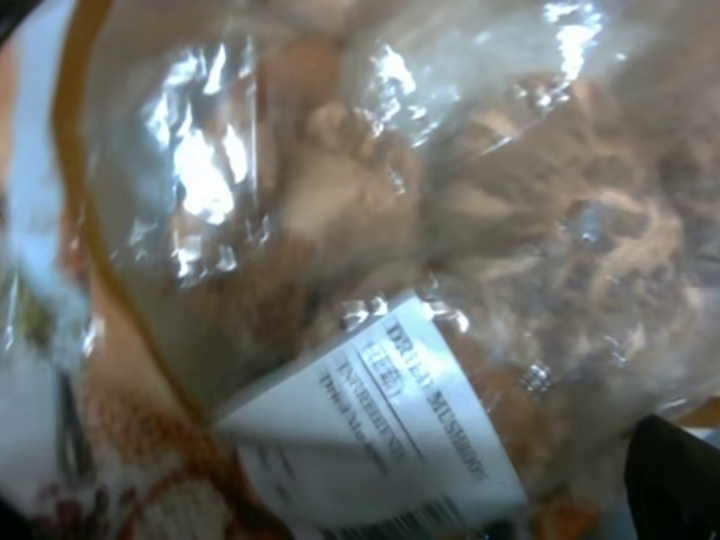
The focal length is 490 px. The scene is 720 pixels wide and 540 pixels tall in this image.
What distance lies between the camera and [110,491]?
0.079m

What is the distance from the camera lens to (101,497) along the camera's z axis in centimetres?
7.8

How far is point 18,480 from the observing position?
0.225ft

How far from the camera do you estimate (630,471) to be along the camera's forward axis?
0.090m

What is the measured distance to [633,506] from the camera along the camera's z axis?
0.089 m

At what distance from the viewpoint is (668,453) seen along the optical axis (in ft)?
0.262

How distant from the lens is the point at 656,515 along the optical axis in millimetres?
83

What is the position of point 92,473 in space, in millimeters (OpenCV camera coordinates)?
(-44, 33, 79)

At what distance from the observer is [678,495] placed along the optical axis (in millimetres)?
76

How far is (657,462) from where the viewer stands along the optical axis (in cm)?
8.2
